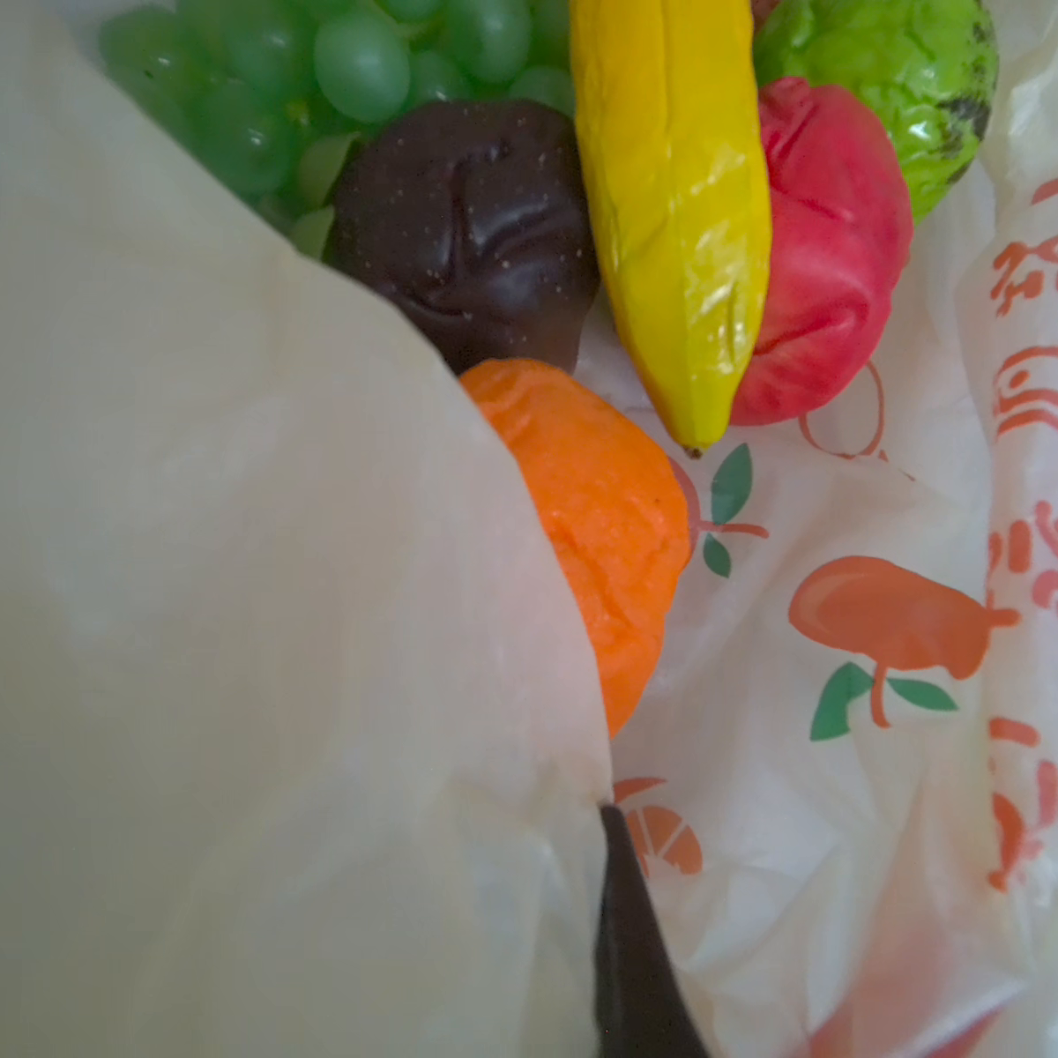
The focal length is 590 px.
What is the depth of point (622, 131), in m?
0.107
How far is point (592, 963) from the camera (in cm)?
6.8
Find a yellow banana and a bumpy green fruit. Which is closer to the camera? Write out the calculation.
Yellow banana: at (664, 71), depth ≈ 10.5 cm
Bumpy green fruit: at (911, 53), depth ≈ 13.9 cm
Comparison: 10.5 < 13.9
Answer: yellow banana
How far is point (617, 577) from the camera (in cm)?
10.2
